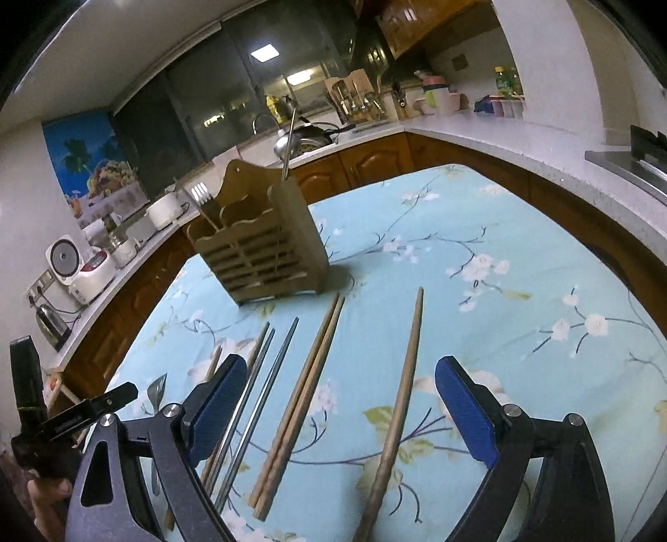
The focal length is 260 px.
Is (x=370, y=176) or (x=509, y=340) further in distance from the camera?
(x=370, y=176)

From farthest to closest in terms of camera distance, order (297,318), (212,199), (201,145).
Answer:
(201,145) → (212,199) → (297,318)

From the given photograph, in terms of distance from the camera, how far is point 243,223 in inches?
10.42

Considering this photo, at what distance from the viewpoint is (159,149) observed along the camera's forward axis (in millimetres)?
1608

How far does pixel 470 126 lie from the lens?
621 millimetres

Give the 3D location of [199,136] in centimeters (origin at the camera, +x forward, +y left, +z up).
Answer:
(161.2, 112.3, 122.1)

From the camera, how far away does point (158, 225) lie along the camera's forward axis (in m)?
1.501

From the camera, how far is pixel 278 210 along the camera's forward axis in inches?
9.94

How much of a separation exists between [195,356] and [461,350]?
1.031ft

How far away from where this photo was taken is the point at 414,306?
0.235 m

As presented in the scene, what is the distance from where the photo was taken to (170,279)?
121.2 cm

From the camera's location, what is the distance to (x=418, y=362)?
188 millimetres

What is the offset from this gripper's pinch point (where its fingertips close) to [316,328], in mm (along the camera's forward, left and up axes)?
(132, 23, -7)

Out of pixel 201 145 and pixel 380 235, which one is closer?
pixel 380 235

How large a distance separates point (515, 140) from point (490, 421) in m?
0.599

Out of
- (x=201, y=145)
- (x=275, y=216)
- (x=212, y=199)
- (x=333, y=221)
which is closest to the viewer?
(x=275, y=216)

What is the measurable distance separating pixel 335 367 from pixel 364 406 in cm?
4.8

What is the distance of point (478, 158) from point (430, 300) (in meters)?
0.502

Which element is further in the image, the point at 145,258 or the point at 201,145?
the point at 201,145

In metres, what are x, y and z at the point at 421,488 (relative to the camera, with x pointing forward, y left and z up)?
(0.114, -0.051, -0.123)

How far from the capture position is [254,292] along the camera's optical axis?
0.335m

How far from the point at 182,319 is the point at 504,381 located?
1.539 feet

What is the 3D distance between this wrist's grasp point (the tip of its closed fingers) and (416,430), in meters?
0.081

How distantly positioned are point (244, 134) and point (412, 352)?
2.048 metres

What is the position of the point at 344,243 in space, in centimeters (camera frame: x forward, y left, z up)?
(38.3, -1.0, 6.4)

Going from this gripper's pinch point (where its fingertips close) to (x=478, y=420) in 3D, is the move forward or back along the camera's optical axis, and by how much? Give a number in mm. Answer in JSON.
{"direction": "back", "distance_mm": 63}

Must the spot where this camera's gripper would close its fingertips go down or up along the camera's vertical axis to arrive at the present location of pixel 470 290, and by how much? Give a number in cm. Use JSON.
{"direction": "up", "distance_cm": 3.2}
